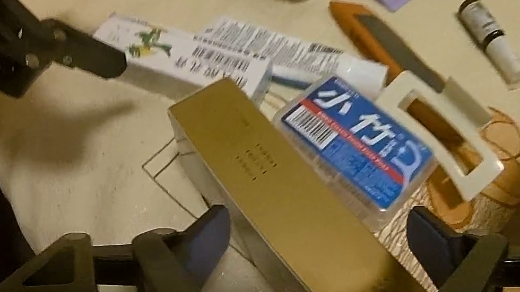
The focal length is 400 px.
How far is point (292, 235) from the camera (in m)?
0.148
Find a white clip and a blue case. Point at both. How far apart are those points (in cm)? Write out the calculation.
White clip: at (441, 139), depth ≈ 23.2 cm
Blue case: at (356, 144), depth ≈ 20.9 cm
Offset across the image ≈ 5.4 cm
Depth offset = 23.2 - 20.9 = 2.3 cm
Distance = sqrt(offset across the image^2 + depth offset^2) = sqrt(5.4^2 + 2.3^2) = 5.9 cm
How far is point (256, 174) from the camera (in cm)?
16.1
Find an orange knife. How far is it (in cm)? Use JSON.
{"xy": [372, 38], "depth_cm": 28.2}
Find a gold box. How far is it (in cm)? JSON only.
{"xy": [277, 176], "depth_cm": 16.2}
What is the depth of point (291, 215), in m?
0.153
